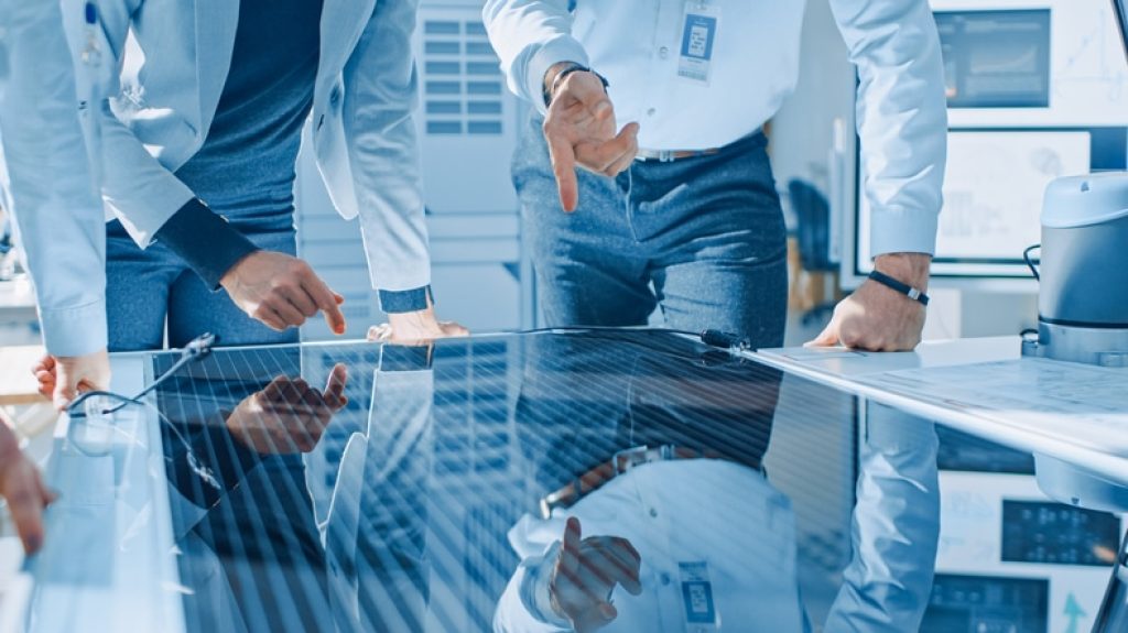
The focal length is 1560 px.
(1) would the shirt cuff seen at [204, 241] be more than 0.16 m across
Answer yes or no.
Solution: No
(2) What distance separates the denim trousers seen at [660, 242] from the camera, in meters? Tell me briefly.
Solution: The depth is 2.25 m.
(3) What depth would a depth sensor at the camera report for the black wristwatch seen at [561, 77], in meters? Tell me briefly.
Solution: Depth: 1.99 m.
